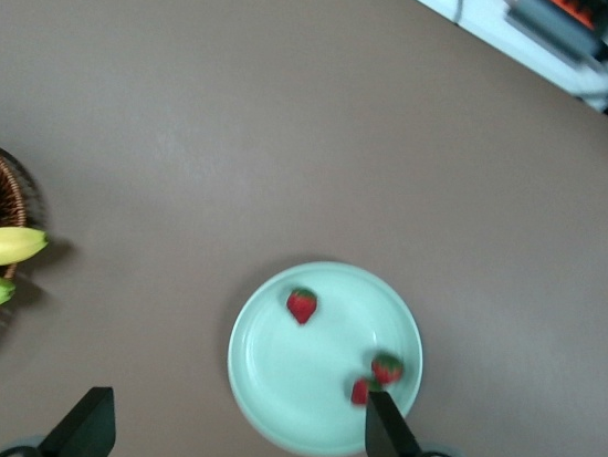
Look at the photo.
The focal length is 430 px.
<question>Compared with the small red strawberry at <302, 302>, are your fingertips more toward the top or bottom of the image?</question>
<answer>bottom</answer>
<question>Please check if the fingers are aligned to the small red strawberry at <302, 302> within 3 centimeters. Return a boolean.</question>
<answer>false</answer>
